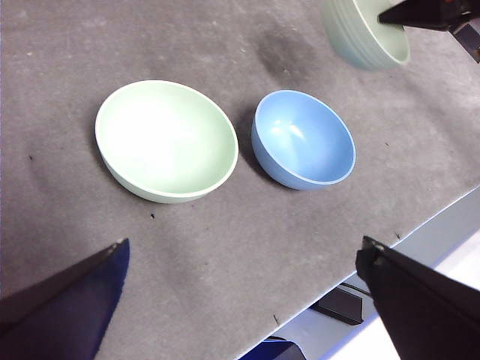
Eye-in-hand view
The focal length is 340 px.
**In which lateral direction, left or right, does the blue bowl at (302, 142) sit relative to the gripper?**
right

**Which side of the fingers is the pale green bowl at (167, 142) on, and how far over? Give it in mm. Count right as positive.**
-87

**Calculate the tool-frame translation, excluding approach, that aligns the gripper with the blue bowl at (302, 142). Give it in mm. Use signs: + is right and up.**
[77, -41]

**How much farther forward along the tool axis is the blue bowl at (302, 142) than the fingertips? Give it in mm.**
333

